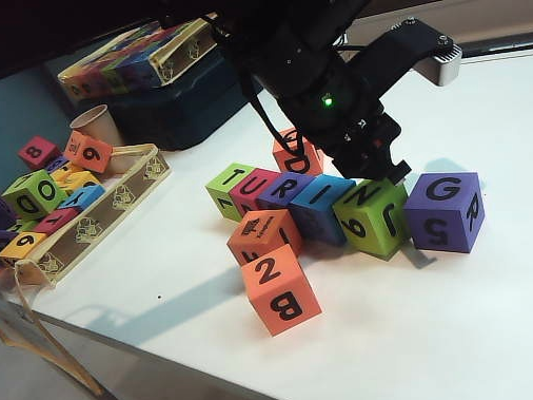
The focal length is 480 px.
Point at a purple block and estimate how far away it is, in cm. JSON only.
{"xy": [443, 210], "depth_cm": 39.4}
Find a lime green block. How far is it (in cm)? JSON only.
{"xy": [219, 187], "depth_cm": 57.5}
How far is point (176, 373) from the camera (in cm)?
47.6
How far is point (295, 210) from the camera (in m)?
0.49
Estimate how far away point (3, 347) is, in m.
2.17
